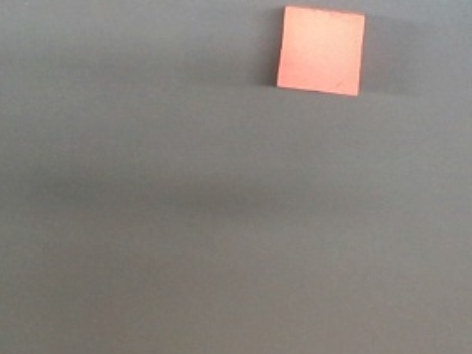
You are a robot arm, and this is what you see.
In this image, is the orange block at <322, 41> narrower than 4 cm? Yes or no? no
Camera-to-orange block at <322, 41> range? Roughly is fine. 50 cm
